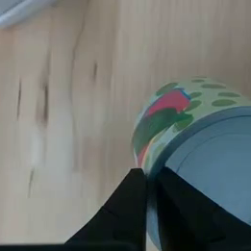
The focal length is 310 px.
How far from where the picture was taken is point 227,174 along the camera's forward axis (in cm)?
11.7

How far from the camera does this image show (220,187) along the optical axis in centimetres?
11.8

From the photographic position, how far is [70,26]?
23.4cm

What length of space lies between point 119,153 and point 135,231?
169mm

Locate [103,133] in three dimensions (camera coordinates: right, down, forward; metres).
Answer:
(-0.017, 0.007, 0.233)

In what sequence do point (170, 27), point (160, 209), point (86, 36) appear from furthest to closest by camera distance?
point (86, 36) → point (170, 27) → point (160, 209)

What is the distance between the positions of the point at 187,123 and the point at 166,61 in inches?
3.60

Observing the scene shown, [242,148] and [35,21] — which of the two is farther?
[35,21]

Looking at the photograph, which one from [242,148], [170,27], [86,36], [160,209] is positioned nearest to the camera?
[160,209]

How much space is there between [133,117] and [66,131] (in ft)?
0.224

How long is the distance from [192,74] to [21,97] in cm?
13.0

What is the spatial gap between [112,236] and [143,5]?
0.158m

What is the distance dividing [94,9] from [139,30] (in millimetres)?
62

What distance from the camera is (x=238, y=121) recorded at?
11.2cm

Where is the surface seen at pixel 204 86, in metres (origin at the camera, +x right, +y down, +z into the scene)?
(0.033, -0.017, 0.132)

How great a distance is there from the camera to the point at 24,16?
0.233 meters

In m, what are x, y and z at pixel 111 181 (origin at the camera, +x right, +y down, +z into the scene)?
(-0.011, 0.042, 0.233)

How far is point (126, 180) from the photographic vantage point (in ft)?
0.310

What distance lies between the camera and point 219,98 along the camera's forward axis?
0.371ft

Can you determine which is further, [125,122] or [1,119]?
[1,119]

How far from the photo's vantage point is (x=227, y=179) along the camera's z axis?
0.117 metres

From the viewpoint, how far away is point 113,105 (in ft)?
0.621
